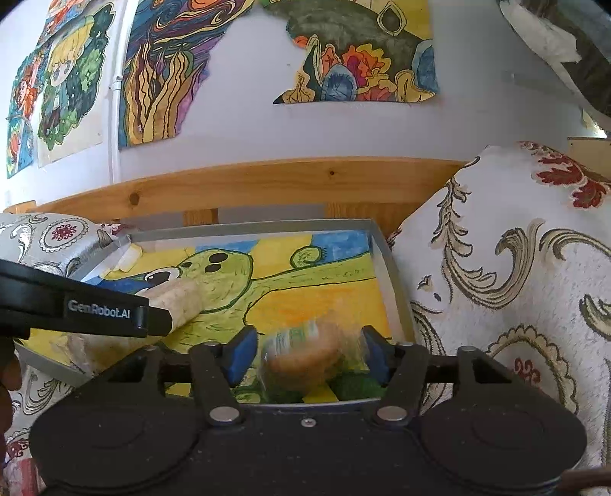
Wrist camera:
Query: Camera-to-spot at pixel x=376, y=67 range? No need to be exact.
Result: 13 inches
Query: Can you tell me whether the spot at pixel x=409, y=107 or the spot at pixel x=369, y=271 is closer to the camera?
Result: the spot at pixel x=369, y=271
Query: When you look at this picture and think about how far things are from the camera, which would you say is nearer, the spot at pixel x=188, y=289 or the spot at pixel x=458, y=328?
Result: the spot at pixel x=458, y=328
